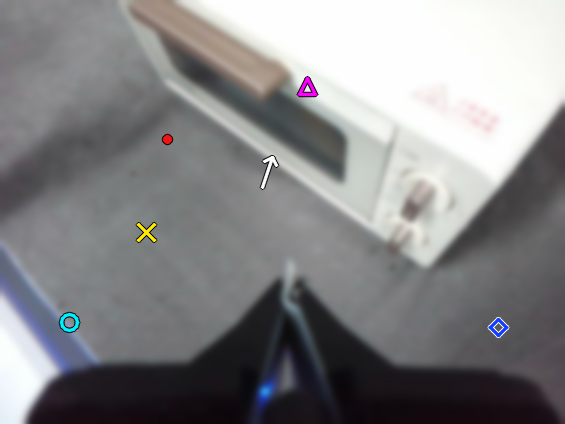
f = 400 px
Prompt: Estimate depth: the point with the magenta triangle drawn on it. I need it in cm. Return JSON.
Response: {"result_cm": 26.0}

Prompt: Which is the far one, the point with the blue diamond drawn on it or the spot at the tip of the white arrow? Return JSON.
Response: {"result": "spot at the tip of the white arrow"}

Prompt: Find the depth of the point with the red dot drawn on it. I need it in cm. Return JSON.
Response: {"result_cm": 47.3}

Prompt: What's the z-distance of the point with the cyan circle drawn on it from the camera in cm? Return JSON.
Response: {"result_cm": 40.1}

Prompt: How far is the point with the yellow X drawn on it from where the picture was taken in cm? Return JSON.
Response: {"result_cm": 43.0}

